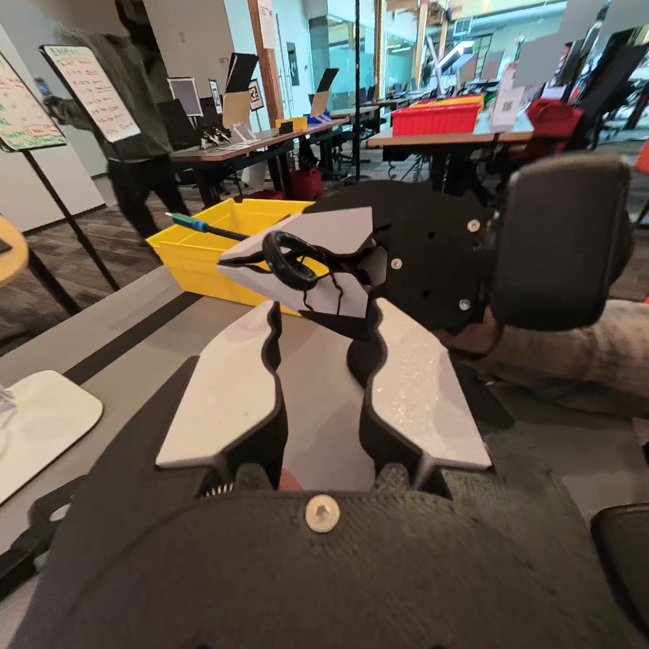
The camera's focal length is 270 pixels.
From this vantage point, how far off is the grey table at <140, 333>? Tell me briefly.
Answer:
That's 16.5 inches.
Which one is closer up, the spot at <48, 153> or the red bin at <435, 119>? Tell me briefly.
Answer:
I'd say the red bin at <435, 119>.
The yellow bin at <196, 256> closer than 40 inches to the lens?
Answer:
yes
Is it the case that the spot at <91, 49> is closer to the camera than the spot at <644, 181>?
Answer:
yes
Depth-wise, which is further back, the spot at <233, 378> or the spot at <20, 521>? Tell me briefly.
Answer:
Probably the spot at <20, 521>.
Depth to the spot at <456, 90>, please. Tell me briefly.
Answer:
It's roughly 134.1 inches from the lens.
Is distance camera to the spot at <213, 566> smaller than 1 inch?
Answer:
no
